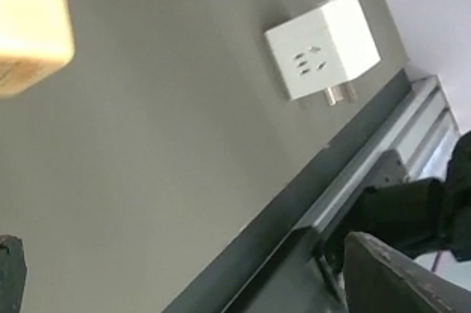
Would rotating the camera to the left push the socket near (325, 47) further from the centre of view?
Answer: yes
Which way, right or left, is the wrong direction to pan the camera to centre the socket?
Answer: left
